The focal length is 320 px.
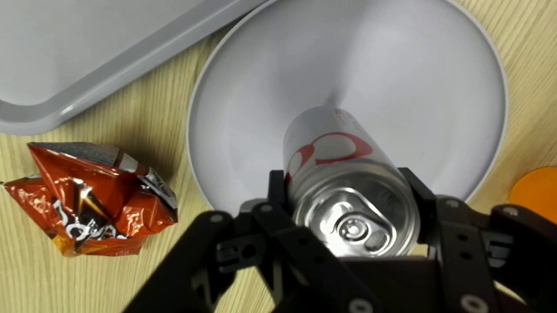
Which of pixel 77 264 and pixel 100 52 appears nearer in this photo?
pixel 100 52

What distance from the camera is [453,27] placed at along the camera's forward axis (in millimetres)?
228

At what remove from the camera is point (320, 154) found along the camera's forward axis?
5.93 inches

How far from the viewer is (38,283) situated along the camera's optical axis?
368 millimetres

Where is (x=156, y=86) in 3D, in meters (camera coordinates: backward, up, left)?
(-0.255, 0.053, 0.100)

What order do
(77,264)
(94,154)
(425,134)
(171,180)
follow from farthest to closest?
(77,264) → (171,180) → (425,134) → (94,154)

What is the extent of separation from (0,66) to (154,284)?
260mm

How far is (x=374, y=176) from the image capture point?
133mm

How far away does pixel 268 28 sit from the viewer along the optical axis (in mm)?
227

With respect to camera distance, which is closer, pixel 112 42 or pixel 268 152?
pixel 112 42

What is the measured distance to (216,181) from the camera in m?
0.29

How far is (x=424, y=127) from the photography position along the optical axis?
27.4cm

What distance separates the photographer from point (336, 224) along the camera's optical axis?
0.449 feet

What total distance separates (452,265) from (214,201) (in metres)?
0.24

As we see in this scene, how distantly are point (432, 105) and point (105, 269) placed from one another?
0.38m

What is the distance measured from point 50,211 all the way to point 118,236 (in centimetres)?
6.1

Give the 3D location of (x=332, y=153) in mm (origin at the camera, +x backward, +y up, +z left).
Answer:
(-149, 0, -24)
